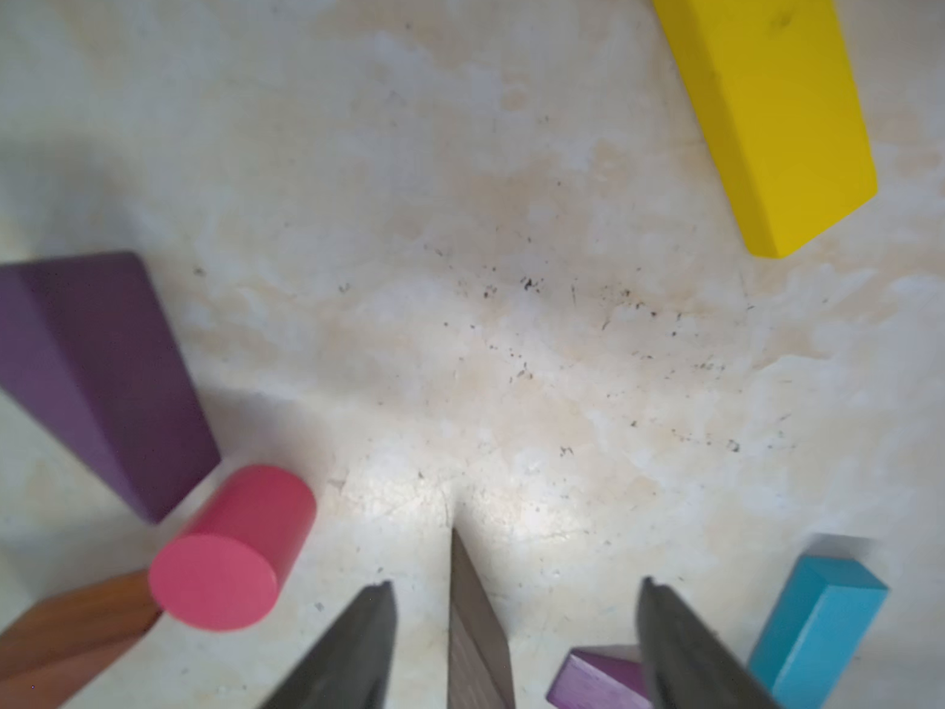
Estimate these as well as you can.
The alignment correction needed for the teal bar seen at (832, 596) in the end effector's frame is 0.12 m right and 0.05 m down.
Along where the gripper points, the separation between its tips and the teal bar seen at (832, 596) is 0.04 m.
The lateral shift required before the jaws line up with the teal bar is 0.12 m right.
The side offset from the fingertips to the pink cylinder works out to 0.07 m left.
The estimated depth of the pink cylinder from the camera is 0.10 m.
